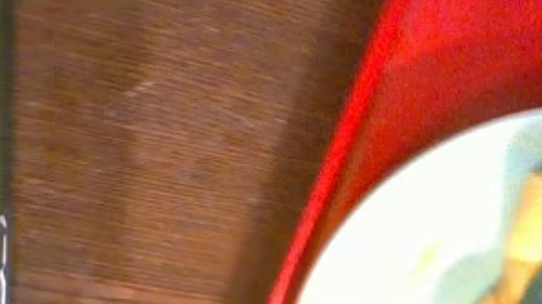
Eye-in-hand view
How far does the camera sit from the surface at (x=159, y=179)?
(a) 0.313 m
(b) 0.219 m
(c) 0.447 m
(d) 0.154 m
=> b
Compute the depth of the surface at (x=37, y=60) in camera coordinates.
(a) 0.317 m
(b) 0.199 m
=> b
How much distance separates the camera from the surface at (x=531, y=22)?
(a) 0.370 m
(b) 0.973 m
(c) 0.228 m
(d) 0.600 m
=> c
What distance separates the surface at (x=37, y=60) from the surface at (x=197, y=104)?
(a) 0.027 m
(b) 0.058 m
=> b
